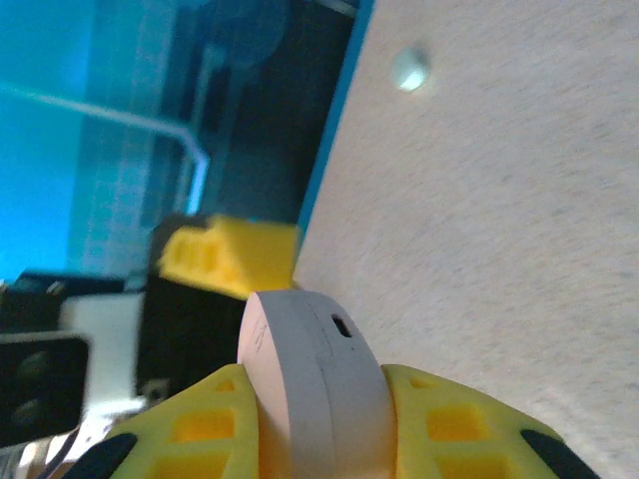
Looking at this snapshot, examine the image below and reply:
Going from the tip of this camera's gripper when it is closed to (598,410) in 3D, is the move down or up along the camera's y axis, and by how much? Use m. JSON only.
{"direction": "down", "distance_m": 0.084}

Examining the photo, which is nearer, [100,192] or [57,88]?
[57,88]

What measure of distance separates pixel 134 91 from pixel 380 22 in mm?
417

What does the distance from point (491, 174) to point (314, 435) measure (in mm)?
376

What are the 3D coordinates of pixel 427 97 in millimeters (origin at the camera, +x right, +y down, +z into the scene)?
(136, -186, 494)

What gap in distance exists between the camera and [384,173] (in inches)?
21.79

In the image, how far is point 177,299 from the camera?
0.580ft

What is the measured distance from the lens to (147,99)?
649 mm

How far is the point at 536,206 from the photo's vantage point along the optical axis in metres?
0.34

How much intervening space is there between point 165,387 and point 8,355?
6.3cm

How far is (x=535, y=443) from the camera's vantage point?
0.06 m

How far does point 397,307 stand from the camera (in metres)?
0.49

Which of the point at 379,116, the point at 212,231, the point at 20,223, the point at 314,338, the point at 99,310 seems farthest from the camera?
the point at 20,223

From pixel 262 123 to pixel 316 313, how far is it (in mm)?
695

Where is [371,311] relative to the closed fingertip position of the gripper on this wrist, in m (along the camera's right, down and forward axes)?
(0.068, 0.059, 0.442)

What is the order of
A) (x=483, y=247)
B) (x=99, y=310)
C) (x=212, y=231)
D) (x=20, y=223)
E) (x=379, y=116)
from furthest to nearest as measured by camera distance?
1. (x=20, y=223)
2. (x=379, y=116)
3. (x=483, y=247)
4. (x=99, y=310)
5. (x=212, y=231)

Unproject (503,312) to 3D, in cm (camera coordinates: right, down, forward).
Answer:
(16.6, 6.3, 35.4)

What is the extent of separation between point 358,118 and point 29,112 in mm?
514

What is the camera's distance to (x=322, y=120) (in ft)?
2.54

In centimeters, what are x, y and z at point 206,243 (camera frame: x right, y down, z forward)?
(-4.1, 0.0, 14.1)

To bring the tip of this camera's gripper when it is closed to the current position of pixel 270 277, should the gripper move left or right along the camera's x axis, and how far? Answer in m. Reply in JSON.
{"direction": "left", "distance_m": 0.018}

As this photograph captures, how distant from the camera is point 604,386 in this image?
0.27 meters

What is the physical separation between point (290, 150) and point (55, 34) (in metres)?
0.41

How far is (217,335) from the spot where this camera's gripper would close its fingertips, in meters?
0.11

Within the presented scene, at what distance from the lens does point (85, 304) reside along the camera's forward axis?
180mm

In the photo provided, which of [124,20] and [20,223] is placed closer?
[124,20]

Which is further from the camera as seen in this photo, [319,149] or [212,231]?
[319,149]
